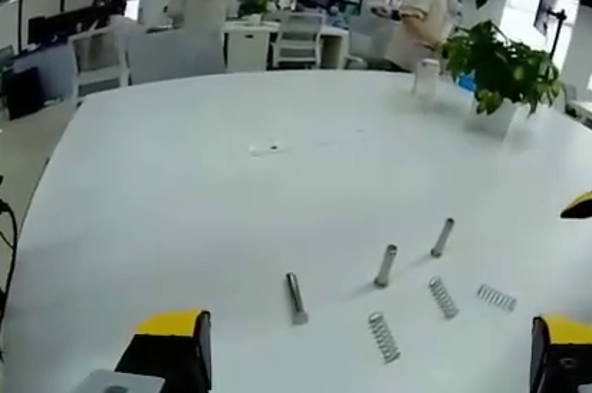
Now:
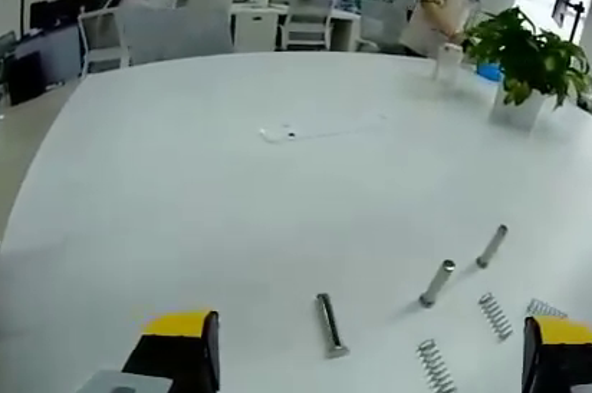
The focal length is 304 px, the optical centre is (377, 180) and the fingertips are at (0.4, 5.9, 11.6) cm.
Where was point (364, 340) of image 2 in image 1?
[323, 311]
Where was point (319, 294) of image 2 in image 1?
[288, 274]
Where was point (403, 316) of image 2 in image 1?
[358, 294]
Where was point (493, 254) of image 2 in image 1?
[444, 245]
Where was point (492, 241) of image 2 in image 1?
[442, 233]
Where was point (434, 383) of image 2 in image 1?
[382, 350]
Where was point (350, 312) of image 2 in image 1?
[312, 287]
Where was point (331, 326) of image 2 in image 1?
[295, 298]
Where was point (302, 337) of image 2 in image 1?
[272, 309]
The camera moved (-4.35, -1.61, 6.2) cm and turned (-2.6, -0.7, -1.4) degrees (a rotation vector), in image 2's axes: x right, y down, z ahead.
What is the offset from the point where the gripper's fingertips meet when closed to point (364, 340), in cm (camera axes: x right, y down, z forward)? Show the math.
Same point in image 1: (323, 311)
Lens distortion: too large to triangulate
Depth by eye ≈ 23.2 cm
Right of the camera ≈ -1.1 cm
Down from the camera ≈ 13.6 cm
Offset = (right, down, depth) − fingertips = (-1.1, 13.6, 23.2) − (0.4, 5.9, 11.6) = (-1.5, 7.7, 11.6) cm
Between the fingers? no
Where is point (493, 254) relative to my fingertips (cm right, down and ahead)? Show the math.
Same point in image 1: (444, 245)
Lens distortion: too large to triangulate
Depth by eye ≈ 32.3 cm
Right of the camera ≈ 13.3 cm
Down from the camera ≈ 8.5 cm
Offset = (right, down, depth) − fingertips = (13.3, 8.5, 32.3) − (0.4, 5.9, 11.6) = (12.9, 2.6, 20.7) cm
Between the fingers? no
